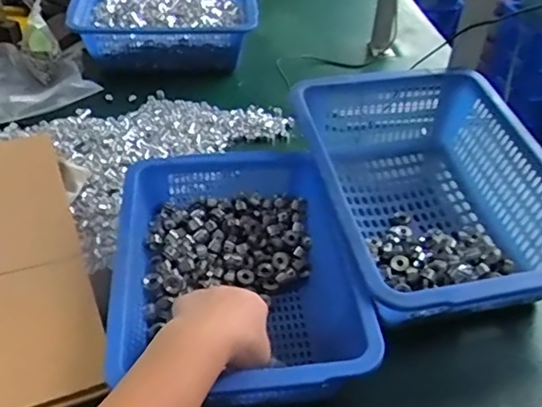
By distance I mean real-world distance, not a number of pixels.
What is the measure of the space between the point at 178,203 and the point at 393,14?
0.78 meters

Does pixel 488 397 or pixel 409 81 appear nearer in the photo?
pixel 488 397

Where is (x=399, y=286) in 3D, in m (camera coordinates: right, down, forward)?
(0.134, 0.086, 0.594)

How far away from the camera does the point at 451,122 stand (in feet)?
2.55

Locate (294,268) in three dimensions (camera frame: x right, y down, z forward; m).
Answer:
(0.026, 0.073, 0.644)

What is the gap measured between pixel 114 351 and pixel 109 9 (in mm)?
768

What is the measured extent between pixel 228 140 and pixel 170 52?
227mm

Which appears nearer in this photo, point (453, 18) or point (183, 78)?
point (183, 78)

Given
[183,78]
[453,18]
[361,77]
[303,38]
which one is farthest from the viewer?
[453,18]

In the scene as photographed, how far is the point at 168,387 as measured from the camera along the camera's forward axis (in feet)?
1.30

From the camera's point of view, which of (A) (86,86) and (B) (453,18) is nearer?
(A) (86,86)

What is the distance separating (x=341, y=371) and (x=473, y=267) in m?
0.24

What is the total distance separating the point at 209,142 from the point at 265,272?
26.9cm

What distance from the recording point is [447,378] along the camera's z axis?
0.57 meters

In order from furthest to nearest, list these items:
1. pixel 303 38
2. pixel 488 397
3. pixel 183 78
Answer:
pixel 303 38 > pixel 183 78 > pixel 488 397

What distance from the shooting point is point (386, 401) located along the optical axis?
1.792 ft

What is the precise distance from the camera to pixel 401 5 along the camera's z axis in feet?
3.94

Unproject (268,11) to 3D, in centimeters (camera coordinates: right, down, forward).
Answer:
(-0.6, -46.2, 138.6)

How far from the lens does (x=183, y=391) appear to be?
0.40 metres

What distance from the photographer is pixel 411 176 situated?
0.78m

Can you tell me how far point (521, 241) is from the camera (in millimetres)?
667

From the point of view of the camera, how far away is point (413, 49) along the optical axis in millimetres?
1130

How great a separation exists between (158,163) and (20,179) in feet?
0.59
